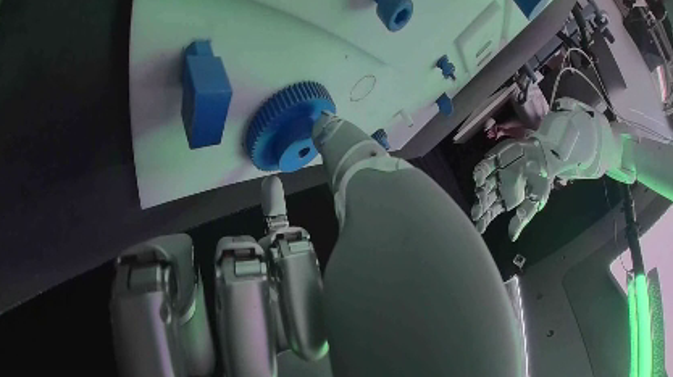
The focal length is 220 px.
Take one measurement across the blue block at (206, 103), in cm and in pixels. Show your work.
True span: about 3.2 cm
Edges: (206, 39), (206, 145)
Apparent span = 145 - 39 = 106 px
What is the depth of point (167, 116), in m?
0.074
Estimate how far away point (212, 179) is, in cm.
13.8
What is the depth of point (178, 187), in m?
0.118
